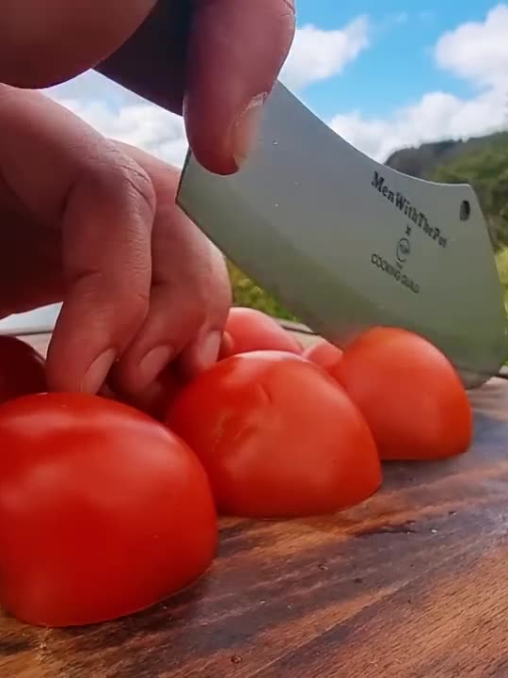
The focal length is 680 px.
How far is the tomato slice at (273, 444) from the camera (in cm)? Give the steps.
Edge pixels: (168, 425), (368, 425)
Actual size ≈ 5.0 cm
Size in the image = 368 − 168 = 200 px
Distance from the camera = focal length × actual size / size in the image = 680 × 5.0 / 200 = 17.0 cm
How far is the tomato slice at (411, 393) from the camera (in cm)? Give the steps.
Edge pixels: (371, 328), (446, 458)
Actual size ≈ 4.5 cm
Size in the image = √((446 − 371)² + (458 − 328)²) = 150 px
Distance from the camera = focal length × actual size / size in the image = 680 × 4.5 / 150 = 20.4 cm
